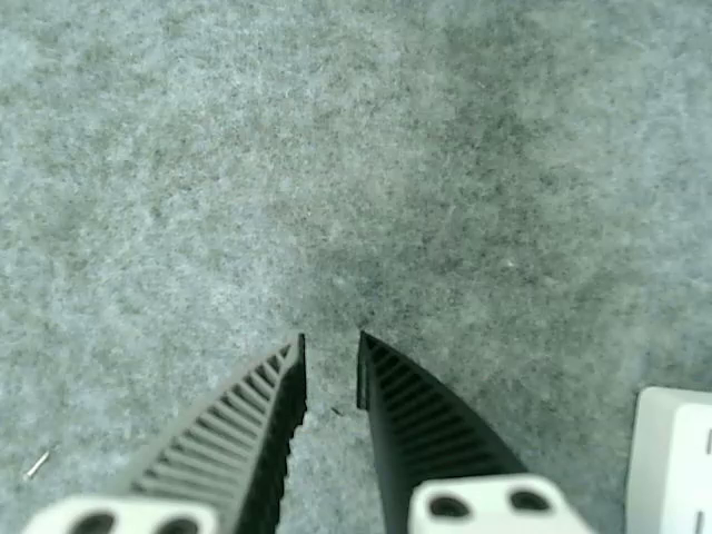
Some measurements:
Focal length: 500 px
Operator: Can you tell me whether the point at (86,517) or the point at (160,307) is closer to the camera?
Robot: point at (86,517)
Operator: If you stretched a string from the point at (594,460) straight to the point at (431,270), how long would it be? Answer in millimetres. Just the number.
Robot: 74
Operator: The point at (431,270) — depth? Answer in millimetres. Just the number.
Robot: 148
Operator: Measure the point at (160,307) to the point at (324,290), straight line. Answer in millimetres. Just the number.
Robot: 47
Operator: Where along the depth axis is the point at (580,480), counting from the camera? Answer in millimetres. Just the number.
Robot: 149
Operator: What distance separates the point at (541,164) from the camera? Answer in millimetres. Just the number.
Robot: 150
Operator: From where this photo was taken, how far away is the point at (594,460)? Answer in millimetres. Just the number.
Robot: 150
